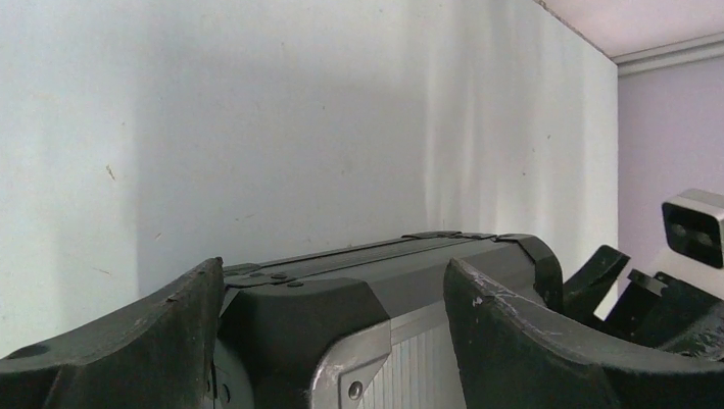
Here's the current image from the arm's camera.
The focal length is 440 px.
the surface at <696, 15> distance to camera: 540 millimetres.
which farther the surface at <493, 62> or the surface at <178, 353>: The surface at <493, 62>.
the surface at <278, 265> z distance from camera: 213 millimetres.
